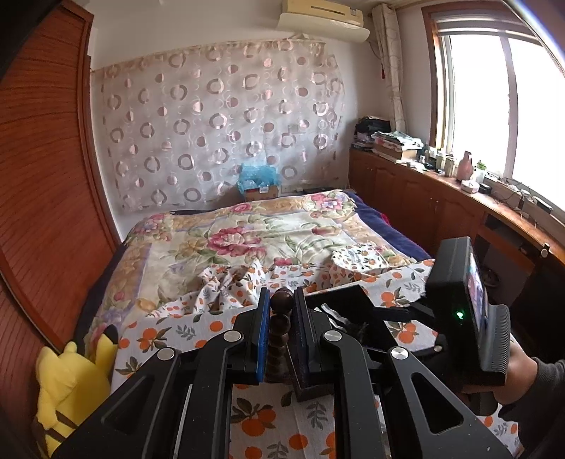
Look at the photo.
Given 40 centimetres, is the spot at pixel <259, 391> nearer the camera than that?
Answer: Yes.
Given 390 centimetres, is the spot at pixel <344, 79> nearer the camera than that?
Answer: Yes.
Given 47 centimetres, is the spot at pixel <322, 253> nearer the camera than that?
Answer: No.
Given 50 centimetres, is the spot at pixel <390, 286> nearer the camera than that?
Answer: Yes.
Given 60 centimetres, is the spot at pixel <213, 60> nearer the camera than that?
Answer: No.
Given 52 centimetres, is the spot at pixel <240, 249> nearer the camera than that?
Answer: No.
